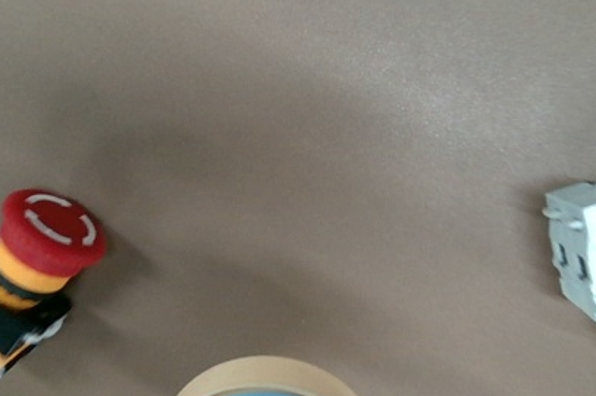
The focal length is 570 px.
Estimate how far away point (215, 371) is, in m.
0.146
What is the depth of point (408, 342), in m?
0.226
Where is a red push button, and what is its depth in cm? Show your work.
Pixel: (52, 233)
Endpoints: (2, 215), (103, 253)
Span in the image = sqrt((103 - 2)^2 + (253 - 215)^2) = 108 px
True span: about 3.6 cm
Depth = focal length * true span / span in the image = 570 * 3.6 / 108 = 19.0 cm
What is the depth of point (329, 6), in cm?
19.8
